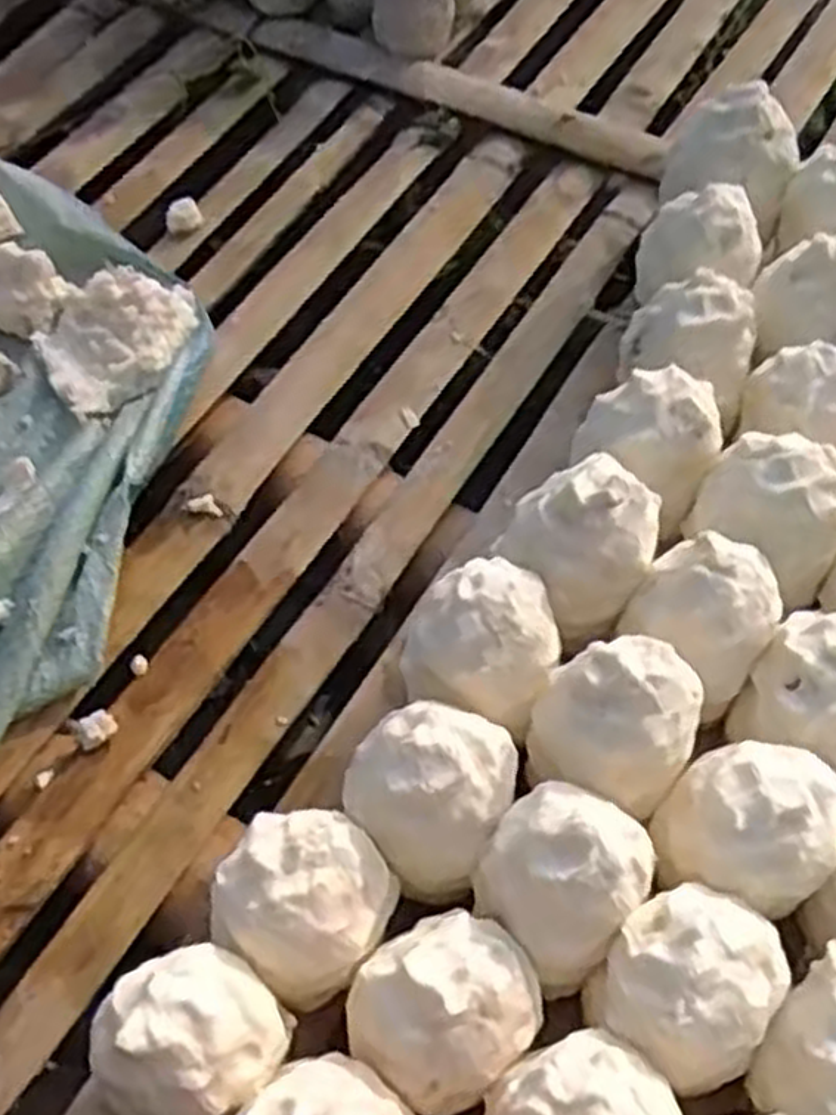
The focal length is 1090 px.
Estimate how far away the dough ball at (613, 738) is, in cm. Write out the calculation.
Edges: (647, 637), (591, 792)
Actual span ≈ 8.3 cm
Apparent span = √((647 - 591)² + (792 - 637)²) = 165 px
Distance = focal length × actual span / apparent span = 1090 × 8.3 / 165 = 54.8 cm
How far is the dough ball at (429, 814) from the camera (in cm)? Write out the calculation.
Edges: (490, 721), (402, 892)
Actual span ≈ 9.6 cm
Apparent span = √((490 - 402)² + (892 - 721)²) = 192 px
Distance = focal length × actual span / apparent span = 1090 × 9.6 / 192 = 54.5 cm
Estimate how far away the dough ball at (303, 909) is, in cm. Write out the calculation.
Edges: (363, 830), (250, 966)
Actual span ≈ 8.6 cm
Apparent span = √((363 - 250)² + (966 - 830)²) = 177 px
Distance = focal length × actual span / apparent span = 1090 × 8.6 / 177 = 53.0 cm
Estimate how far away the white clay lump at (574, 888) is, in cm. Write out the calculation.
Edges: (646, 830), (538, 980)
Actual span ≈ 8.8 cm
Apparent span = √((646 - 538)² + (980 - 830)²) = 185 px
Distance = focal length × actual span / apparent span = 1090 × 8.8 / 185 = 51.8 cm
